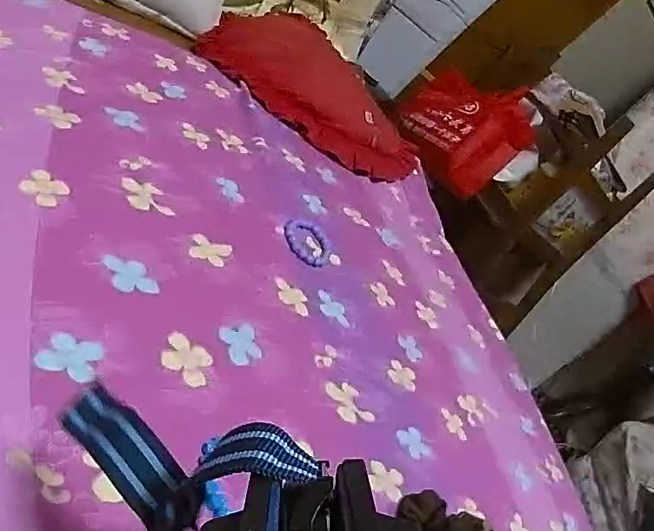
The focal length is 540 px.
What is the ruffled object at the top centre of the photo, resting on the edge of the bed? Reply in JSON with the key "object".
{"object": "red pillow"}

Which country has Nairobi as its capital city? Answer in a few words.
Kenya

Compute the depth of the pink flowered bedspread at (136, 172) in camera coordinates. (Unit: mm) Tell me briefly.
452mm or so.

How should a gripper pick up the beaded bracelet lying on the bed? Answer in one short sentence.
Grip it gently by one side of the loop so the beads aren't crushed or the string snapped.

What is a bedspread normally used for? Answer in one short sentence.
It is used to cover a bed and keep it neat.

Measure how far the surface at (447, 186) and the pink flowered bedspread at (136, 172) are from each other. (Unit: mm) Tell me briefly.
Straight line: 1030mm.

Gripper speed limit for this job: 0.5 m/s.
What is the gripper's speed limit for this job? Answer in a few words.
0.5 m/s

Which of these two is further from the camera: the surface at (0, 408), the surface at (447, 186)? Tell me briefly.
Farther: the surface at (447, 186)

